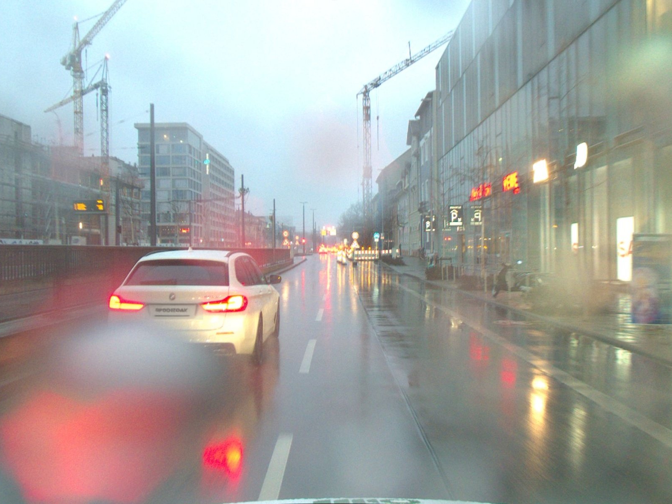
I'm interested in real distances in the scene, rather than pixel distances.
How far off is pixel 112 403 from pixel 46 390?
659mm

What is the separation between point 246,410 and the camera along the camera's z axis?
7.13 metres

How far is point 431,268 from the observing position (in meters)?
41.2

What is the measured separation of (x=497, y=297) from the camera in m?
22.8

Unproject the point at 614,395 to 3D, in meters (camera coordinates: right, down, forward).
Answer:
(3.10, 1.53, 7.59)

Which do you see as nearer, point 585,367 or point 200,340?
point 200,340

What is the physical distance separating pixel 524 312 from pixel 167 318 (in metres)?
12.1

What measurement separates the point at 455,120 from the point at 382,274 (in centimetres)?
2750

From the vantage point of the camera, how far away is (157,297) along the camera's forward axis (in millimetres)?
7181

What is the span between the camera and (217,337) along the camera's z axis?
23.6 ft

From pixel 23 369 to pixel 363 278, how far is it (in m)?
70.4

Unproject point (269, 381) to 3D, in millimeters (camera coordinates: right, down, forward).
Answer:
(-711, 1328, 7292)

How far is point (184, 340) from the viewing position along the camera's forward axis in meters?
7.16

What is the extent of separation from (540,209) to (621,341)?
2041 centimetres

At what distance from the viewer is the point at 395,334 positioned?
63.6 m

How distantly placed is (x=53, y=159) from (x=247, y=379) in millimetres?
22669

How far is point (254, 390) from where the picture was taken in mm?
7272

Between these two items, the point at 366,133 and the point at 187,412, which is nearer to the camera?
the point at 187,412

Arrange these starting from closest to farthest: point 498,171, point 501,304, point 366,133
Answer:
point 501,304, point 498,171, point 366,133

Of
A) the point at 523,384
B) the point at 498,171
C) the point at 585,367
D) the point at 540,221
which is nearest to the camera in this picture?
the point at 523,384

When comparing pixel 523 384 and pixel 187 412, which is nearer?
pixel 187 412

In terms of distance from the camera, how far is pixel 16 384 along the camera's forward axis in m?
7.07

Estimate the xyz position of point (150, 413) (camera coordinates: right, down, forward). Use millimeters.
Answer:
(-1931, 1603, 7075)
